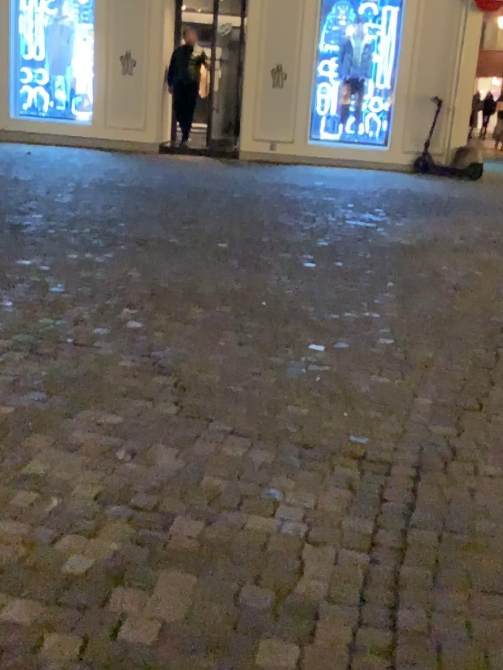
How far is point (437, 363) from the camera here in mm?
4324

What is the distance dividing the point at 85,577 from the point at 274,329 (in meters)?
2.44

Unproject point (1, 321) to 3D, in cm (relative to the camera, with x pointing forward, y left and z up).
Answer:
(436, 121, 7)

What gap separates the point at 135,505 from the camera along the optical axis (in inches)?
108

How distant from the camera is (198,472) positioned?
3004 millimetres

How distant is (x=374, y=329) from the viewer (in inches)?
189

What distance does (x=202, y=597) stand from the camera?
7.58ft

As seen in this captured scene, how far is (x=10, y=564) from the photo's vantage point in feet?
7.83

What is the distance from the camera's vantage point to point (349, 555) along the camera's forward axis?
2.55 metres

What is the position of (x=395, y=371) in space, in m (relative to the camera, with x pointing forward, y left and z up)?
(4.16, -0.68, -0.17)

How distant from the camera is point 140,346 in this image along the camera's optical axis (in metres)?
4.20

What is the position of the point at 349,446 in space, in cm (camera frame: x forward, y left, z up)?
(329, -36, -41)

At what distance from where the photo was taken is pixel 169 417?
3.43 metres
